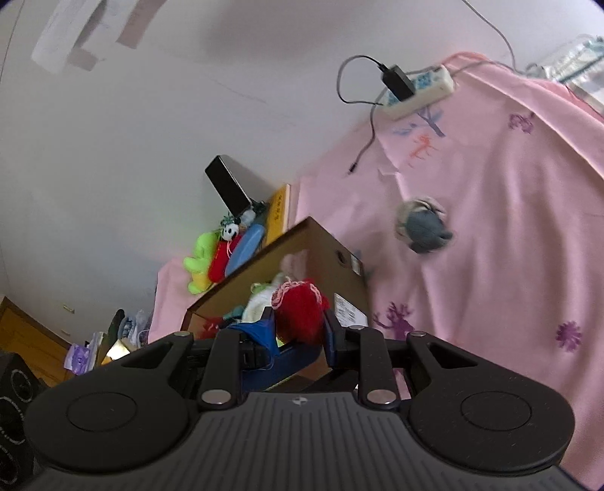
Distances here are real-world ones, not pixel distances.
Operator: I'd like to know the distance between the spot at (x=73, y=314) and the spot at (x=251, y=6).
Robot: around 193 cm
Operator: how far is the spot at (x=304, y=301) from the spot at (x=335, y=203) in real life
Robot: around 42 cm
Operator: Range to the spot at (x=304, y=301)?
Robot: around 13 cm
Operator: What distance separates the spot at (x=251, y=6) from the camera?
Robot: around 44 cm
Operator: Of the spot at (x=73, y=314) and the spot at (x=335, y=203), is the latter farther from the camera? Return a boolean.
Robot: false
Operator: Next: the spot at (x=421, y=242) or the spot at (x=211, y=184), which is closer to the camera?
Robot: the spot at (x=421, y=242)
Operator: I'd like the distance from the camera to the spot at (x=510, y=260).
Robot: around 22 cm
